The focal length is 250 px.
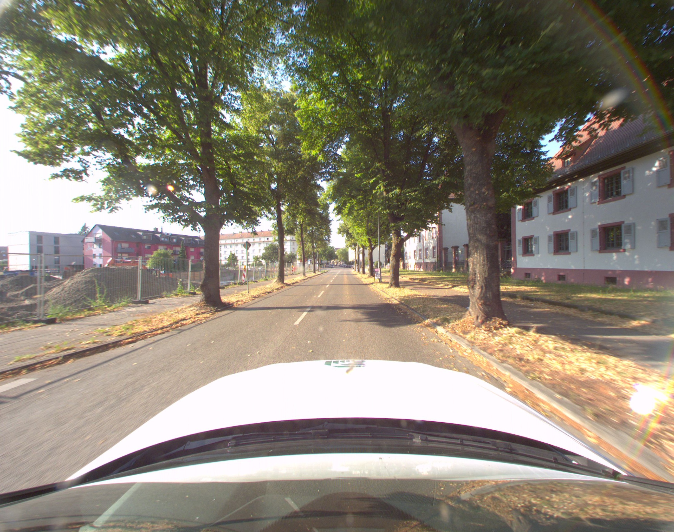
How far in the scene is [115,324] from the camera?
733cm

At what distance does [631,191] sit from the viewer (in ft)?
43.8

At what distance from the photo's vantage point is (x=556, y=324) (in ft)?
18.8

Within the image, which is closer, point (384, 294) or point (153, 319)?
point (153, 319)

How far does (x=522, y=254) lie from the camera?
2157 cm

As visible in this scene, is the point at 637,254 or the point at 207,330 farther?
the point at 637,254

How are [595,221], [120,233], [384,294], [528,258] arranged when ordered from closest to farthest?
1. [384,294]
2. [595,221]
3. [528,258]
4. [120,233]

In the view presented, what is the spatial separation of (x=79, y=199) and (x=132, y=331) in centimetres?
793

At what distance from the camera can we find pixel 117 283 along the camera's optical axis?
19838 mm

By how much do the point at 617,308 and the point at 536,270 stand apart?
53.5 feet

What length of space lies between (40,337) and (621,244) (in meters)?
24.2

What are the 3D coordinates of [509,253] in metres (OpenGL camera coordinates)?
(16.60, 1.06, -25.00)

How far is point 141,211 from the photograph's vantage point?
29.4 ft

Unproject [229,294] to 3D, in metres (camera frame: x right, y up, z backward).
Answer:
(-6.81, -1.78, -15.34)

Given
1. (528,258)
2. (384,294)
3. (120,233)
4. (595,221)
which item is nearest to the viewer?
(384,294)

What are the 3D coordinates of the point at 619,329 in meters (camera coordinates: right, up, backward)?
(5.64, -1.31, -5.12)

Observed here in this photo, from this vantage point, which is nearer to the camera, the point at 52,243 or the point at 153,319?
the point at 153,319

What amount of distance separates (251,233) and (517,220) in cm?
2372

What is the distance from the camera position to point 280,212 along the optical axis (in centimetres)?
2192

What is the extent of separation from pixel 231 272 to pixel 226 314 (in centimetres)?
1158

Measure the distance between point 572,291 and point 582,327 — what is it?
657cm

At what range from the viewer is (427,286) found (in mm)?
16694

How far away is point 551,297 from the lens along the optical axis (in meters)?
8.89
